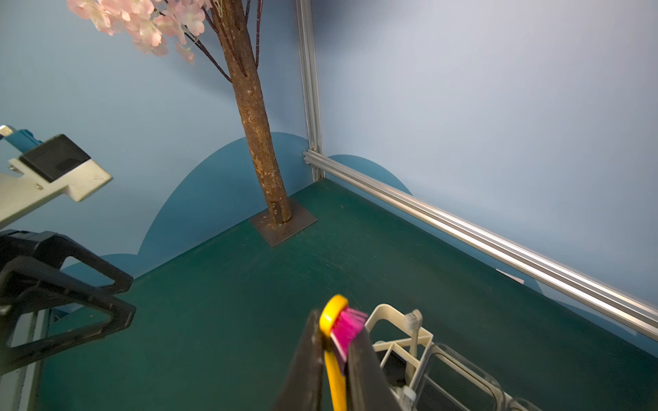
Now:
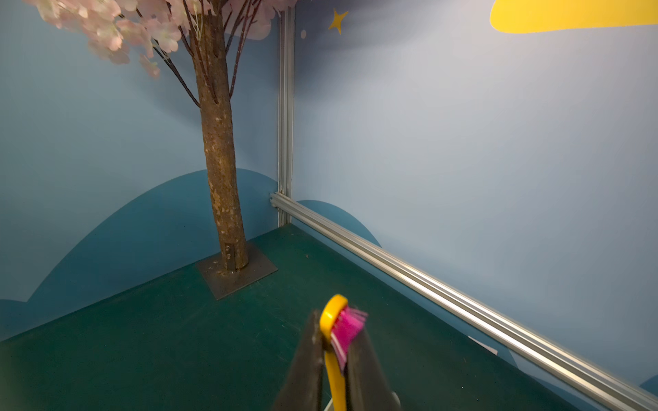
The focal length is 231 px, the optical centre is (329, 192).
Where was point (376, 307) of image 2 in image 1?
[408, 247]
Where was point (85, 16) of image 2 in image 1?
[128, 19]
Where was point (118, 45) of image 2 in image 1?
[159, 41]
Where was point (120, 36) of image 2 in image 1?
[158, 31]
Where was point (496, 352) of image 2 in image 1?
[522, 282]
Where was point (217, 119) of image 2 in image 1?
[248, 92]
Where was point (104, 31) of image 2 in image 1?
[145, 29]
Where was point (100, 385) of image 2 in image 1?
[203, 307]
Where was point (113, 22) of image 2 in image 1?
[150, 19]
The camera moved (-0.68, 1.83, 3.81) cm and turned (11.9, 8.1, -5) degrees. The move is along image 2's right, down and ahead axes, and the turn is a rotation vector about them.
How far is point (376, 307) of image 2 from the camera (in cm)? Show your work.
Match in image 1: (408, 247)
Lens distortion: small, but non-square pixels can throw off triangulation
Estimated depth ~ 50.4 cm
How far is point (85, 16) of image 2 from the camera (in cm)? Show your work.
Match in image 1: (128, 19)
Lens distortion: small, but non-square pixels can throw off triangulation
Estimated depth ~ 28.1 cm
